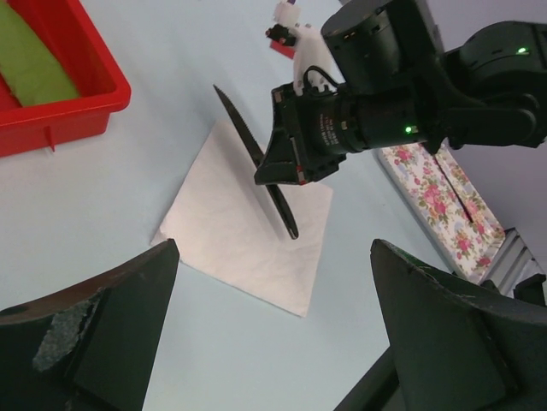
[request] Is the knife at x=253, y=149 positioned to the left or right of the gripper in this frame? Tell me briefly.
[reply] Left.
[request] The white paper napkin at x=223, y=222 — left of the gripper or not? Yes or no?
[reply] Yes
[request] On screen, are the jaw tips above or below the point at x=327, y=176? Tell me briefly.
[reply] The jaw tips appear below the point at x=327, y=176 in the photo.
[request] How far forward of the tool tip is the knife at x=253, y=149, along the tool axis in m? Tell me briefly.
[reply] Roughly 0.240 m ahead of the tips.
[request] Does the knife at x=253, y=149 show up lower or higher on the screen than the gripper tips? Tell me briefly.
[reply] The knife at x=253, y=149 is higher in the image.
